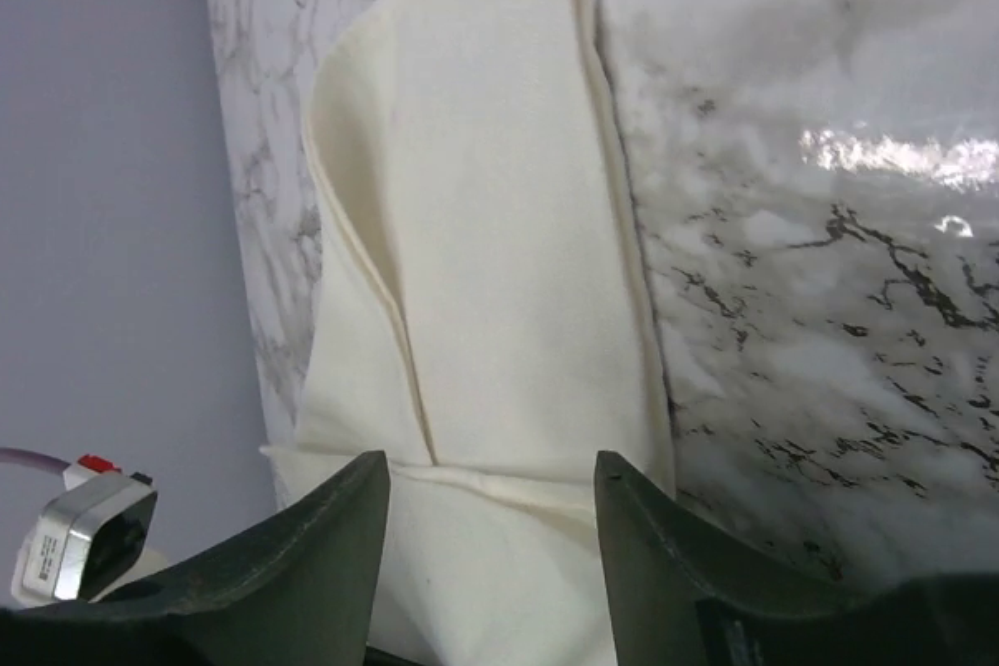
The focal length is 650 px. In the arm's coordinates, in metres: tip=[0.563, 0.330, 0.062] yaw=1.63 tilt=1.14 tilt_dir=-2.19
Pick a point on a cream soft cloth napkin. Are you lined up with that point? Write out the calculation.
Cream soft cloth napkin: at (484, 347)
Where the gripper would land if lowered straight down: (604, 438)
Gap right in the image ≈ -0.059 m
Gap up in the image ≈ 0.014 m
Image right, in the arm's axes = (cos(yaw), sin(yaw)) = (cos(1.63), sin(1.63)) = (-0.059, 0.998)
Image up, in the arm's axes = (-sin(yaw), cos(yaw)) = (-0.998, -0.059)
Move = gap right × image right + gap up × image up = -0.059 × (-0.059, 0.998) + 0.014 × (-0.998, -0.059) = (-0.010, -0.060) m
Goal = tip + move = (0.563, 0.330) + (-0.010, -0.060) = (0.553, 0.270) m
Length of the move = √((-0.010)² + (-0.060)²) = 0.061 m
Lined up (within 0.02 m)? 0.061 ≥ 0.02, so no
